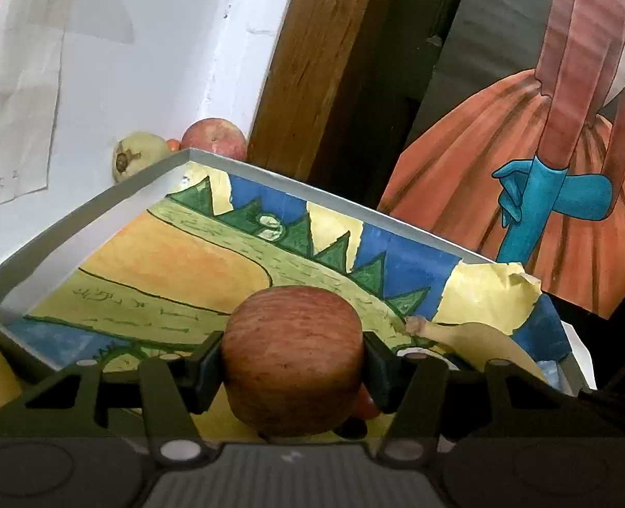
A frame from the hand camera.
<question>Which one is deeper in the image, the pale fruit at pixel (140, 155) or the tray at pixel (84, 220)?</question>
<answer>The pale fruit</answer>
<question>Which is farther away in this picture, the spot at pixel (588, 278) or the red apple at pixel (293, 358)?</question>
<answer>The spot at pixel (588, 278)</answer>
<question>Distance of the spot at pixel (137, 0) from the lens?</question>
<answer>0.219 meters</answer>
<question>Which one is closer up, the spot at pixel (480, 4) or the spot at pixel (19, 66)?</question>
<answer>The spot at pixel (19, 66)</answer>
